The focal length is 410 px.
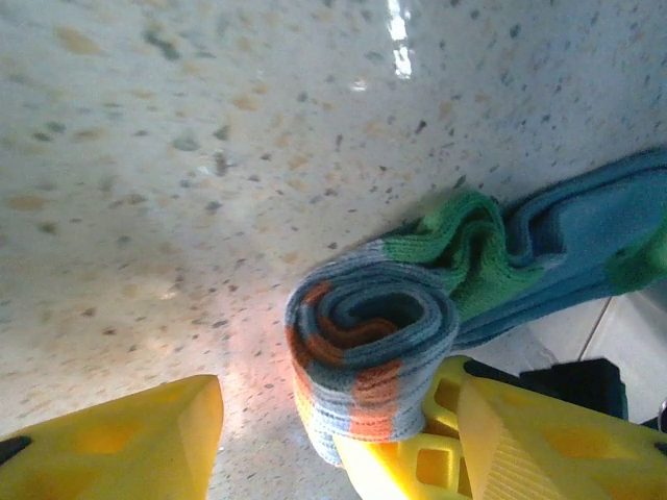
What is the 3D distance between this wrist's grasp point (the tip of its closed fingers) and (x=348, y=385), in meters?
0.007

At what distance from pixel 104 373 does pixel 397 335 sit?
0.07 m

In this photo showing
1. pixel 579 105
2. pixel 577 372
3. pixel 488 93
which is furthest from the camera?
pixel 577 372

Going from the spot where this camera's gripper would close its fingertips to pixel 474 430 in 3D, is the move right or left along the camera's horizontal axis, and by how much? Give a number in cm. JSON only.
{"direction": "right", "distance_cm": 2.8}

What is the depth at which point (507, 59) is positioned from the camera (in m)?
0.09

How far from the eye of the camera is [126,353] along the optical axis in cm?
9.5

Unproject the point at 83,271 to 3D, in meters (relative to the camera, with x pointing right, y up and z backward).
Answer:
(-0.046, -0.004, -0.074)

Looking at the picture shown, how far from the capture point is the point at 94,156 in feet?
0.20

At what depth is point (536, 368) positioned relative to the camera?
0.37 m

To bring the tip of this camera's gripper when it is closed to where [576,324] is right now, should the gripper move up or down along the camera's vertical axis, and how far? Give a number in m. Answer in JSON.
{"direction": "down", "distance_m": 0.027}

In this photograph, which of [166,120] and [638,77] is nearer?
[166,120]

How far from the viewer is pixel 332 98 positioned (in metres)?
0.07

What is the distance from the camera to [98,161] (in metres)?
0.06

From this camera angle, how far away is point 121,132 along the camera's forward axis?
61 mm

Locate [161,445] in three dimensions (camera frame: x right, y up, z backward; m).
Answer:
(-0.027, -0.031, -0.064)

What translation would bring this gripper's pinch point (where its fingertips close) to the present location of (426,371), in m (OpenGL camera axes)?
(0.022, 0.004, -0.008)

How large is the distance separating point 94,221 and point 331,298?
0.191 feet

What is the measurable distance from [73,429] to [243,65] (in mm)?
65

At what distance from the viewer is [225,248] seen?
87mm

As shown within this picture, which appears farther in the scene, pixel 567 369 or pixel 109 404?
pixel 567 369

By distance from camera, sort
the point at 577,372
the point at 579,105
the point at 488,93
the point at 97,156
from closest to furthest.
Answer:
the point at 97,156 < the point at 488,93 < the point at 579,105 < the point at 577,372

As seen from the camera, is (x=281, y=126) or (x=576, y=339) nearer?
(x=281, y=126)

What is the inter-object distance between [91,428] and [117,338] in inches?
0.97

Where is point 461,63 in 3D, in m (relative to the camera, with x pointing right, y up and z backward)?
(0.026, 0.038, -0.082)

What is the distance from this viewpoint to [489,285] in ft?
0.43

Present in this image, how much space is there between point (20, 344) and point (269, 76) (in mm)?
70

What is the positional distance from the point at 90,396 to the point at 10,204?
6.0 cm
